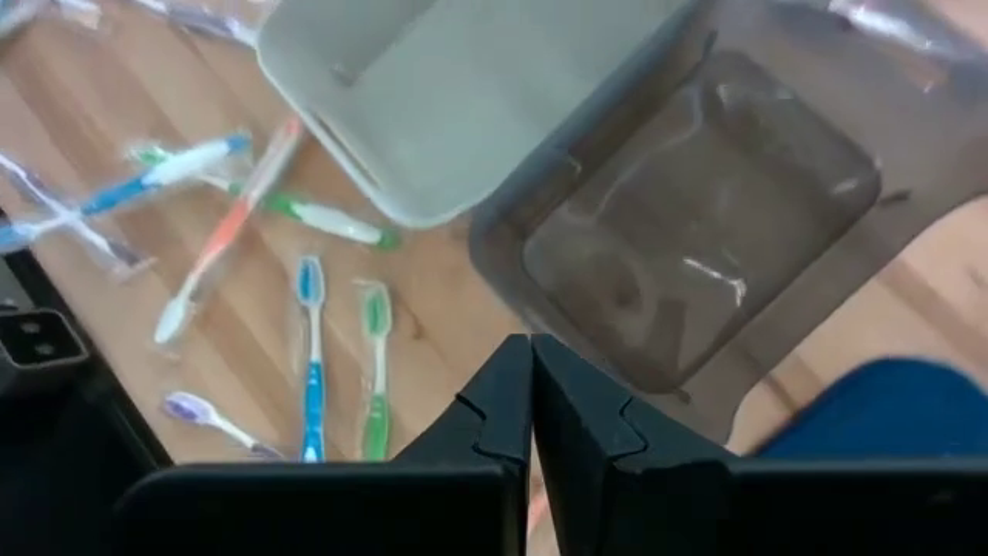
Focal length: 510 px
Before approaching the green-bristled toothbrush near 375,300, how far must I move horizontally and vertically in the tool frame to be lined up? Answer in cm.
8.0 to the left; 6.6 down
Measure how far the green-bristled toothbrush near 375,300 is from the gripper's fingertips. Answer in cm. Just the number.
21.1
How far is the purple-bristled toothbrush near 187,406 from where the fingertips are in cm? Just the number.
29.6
